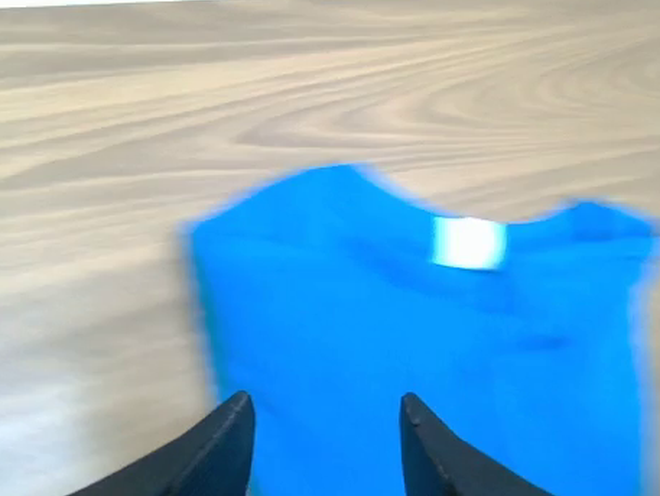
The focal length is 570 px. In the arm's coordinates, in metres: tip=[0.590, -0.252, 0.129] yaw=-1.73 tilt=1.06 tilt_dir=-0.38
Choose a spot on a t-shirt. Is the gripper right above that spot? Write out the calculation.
T-shirt: at (338, 307)
Where the gripper would land: (251, 408)
Gap right in the picture ≈ 0.037 m
Gap up in the picture ≈ 0.044 m
Picture right, in the arm's axes = (cos(yaw), sin(yaw)) = (cos(-1.73), sin(-1.73)) = (-0.159, -0.987)
Picture up, in the arm's axes = (-sin(yaw), cos(yaw)) = (0.987, -0.159)
Move = gap right * picture right + gap up * picture up = 0.037 * (-0.159, -0.987) + 0.044 * (0.987, -0.159) = (0.038, -0.044) m
Target = tip + move = (0.590, -0.252) + (0.038, -0.044) = (0.628, -0.296) m
Distance to move = sqrt(0.038^2 + (-0.044)^2) = 0.058 m
Lined up (within 0.02 m)? 0.058 >= 0.02, so no
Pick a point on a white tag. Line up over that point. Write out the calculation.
White tag: at (467, 242)
Where the gripper would land: (251, 408)
Gap right in the picture ≈ 0.106 m
Gap up in the picture ≈ 0.083 m
Picture right, in the arm's axes = (cos(yaw), sin(yaw)) = (cos(-1.73), sin(-1.73)) = (-0.159, -0.987)
Picture up, in the arm's axes = (-sin(yaw), cos(yaw)) = (0.987, -0.159)
Move = gap right * picture right + gap up * picture up = 0.106 * (-0.159, -0.987) + 0.083 * (0.987, -0.159) = (0.065, -0.118) m
Target = tip + move = (0.590, -0.252) + (0.065, -0.118) = (0.655, -0.370) m
Distance to move = sqrt(0.065^2 + (-0.118)^2) = 0.135 m
Lined up to begin with (within 0.02 m)? 0.135 >= 0.02, so no
